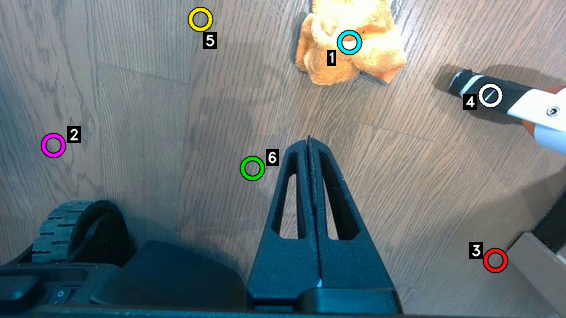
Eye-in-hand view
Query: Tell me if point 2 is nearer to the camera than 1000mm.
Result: yes
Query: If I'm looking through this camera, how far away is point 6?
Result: ~467mm
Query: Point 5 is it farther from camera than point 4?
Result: yes
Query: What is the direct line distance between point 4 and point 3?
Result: ~381mm
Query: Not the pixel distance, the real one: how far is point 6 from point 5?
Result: ~229mm
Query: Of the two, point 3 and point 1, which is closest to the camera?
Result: point 1
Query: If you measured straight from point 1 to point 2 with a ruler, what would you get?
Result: ~484mm
